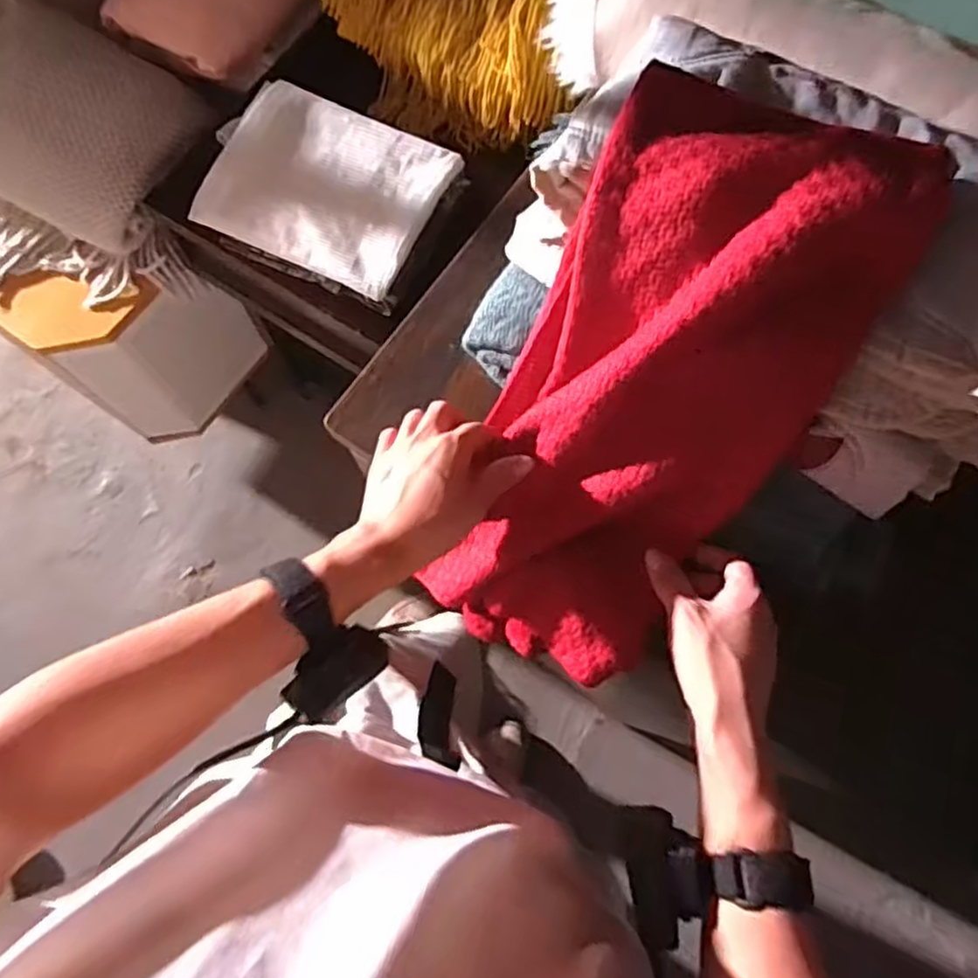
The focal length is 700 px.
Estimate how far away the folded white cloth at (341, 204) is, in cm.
83.2
